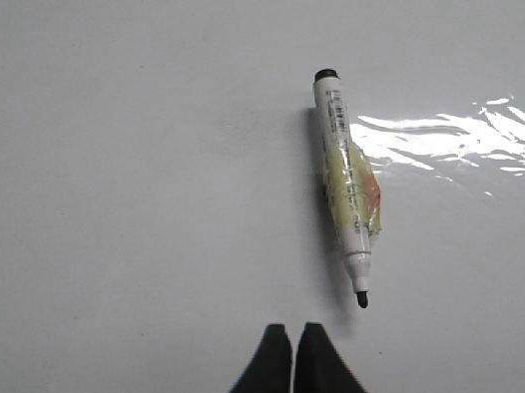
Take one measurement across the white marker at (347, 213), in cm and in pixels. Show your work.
True span: about 12.5 cm
Opposite edges: (332, 70), (358, 303)
Span in the image = sqrt((358 - 332)^2 + (303 - 70)^2) = 234 px
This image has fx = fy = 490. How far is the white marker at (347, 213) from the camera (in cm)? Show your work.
Depth = focal length * true span / span in the image = 490 * 12.5 / 234 = 26.2 cm
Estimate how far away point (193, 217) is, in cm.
26.4
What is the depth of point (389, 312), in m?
0.25
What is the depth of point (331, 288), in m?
0.25
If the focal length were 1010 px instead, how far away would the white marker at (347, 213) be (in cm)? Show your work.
Depth = focal length * true span / span in the image = 1010 * 12.5 / 234 = 54.0 cm
